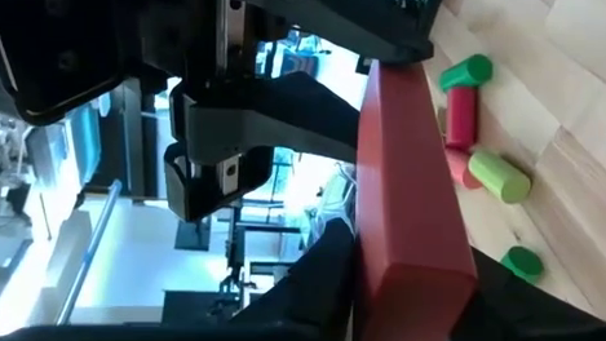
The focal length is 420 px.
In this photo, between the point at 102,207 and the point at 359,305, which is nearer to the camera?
the point at 359,305

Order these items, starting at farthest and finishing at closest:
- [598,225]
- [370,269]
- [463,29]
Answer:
[463,29] > [598,225] > [370,269]

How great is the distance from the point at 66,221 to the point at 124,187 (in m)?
0.654

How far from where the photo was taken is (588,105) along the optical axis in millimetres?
288

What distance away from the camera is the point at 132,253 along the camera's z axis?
14.957 feet

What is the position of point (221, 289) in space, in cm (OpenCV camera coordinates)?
(-80.4, 119.8, 428.3)

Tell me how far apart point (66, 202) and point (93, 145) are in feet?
2.152

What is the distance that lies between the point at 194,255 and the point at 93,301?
1007mm

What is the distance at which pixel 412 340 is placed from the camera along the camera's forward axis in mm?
74

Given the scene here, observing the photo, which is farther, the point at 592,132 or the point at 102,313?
the point at 102,313

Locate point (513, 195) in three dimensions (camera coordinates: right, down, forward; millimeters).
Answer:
(180, 22, 342)

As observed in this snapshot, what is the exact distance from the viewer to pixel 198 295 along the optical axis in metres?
4.180

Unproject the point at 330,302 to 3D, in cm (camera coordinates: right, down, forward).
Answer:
(0.4, 2.0, 6.4)

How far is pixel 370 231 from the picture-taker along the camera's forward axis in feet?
0.264

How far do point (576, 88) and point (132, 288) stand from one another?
4628mm

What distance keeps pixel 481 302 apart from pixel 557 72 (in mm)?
330

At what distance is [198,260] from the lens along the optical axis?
455.2cm

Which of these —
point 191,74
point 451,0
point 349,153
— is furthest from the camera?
point 451,0

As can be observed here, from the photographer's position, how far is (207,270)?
4.488 metres

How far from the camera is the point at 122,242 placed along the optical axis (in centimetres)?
463.3

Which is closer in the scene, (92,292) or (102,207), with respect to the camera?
(92,292)

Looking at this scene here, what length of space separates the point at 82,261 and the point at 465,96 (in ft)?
15.582

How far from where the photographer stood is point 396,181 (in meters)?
0.079
